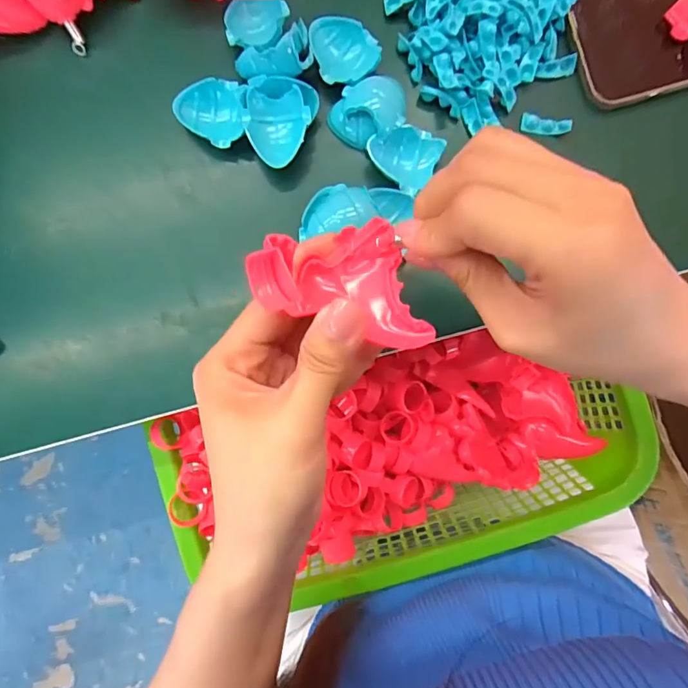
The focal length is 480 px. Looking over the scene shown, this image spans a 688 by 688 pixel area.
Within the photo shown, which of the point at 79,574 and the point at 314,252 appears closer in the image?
the point at 314,252

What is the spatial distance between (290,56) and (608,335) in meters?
0.23

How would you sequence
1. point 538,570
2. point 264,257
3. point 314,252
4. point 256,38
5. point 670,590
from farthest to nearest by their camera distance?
1. point 670,590
2. point 538,570
3. point 256,38
4. point 314,252
5. point 264,257

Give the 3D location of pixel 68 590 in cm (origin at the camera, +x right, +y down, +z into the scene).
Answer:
(-58.3, 52.2, 101.3)

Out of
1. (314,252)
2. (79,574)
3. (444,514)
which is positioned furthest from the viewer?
(79,574)

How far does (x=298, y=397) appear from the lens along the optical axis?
18.1cm

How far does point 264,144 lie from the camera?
11.18 inches

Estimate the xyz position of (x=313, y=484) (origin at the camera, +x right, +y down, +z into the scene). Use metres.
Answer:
(-0.012, 0.055, 0.187)

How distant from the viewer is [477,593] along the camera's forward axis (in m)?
0.30

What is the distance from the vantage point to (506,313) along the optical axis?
0.610 feet

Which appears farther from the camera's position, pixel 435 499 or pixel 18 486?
pixel 18 486

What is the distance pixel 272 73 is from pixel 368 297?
0.16 meters

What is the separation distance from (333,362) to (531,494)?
0.26 meters

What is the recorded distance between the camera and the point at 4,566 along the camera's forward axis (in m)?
1.03

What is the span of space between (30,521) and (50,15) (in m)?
1.04

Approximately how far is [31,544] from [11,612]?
0.504 ft

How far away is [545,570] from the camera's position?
339 mm

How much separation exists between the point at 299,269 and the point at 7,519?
3.830ft

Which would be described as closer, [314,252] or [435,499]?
[314,252]

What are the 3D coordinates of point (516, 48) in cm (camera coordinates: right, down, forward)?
(10.7, -18.2, 29.5)

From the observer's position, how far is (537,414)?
0.37 meters

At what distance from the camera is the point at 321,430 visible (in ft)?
0.61

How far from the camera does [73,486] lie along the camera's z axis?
1.03 m
